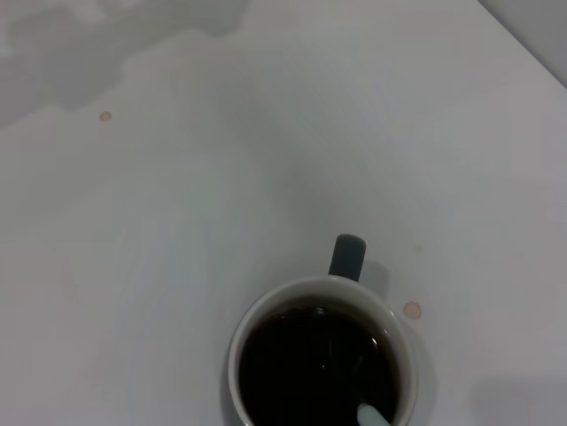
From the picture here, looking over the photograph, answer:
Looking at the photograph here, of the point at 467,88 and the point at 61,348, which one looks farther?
the point at 467,88

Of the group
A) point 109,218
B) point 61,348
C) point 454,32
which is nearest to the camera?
point 61,348

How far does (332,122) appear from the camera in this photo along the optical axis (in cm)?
39.3

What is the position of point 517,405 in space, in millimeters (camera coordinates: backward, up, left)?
(-306, -108, -129)

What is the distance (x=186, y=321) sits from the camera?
1.043 feet

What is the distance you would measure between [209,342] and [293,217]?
0.10m

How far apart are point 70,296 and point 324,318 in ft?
0.50

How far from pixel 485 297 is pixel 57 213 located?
27.5cm

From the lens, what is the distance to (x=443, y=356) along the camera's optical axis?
1.040 ft

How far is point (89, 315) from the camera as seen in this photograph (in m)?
0.32

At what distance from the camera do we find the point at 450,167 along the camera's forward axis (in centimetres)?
38.0

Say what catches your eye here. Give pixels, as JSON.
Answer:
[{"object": "grey cup", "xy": [318, 360]}]

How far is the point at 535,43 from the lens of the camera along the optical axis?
0.43m

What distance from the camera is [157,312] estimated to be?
1.048 feet

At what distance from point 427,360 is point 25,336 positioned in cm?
23.2

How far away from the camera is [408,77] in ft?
1.37

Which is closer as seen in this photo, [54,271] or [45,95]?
[54,271]

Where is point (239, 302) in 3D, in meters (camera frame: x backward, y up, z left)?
(-0.325, -0.053, 0.030)
